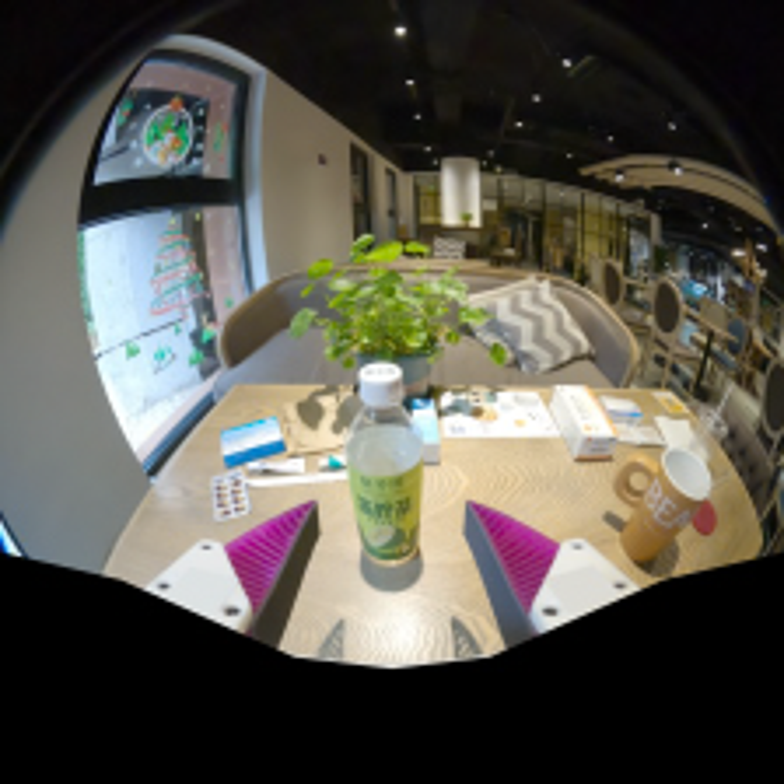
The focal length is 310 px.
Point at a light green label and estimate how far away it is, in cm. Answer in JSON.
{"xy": [386, 509], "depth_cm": 23.5}
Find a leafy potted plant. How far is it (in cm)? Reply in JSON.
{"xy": [376, 313], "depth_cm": 45.2}
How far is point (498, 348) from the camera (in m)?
0.557
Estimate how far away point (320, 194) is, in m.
2.166
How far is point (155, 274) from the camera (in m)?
0.883
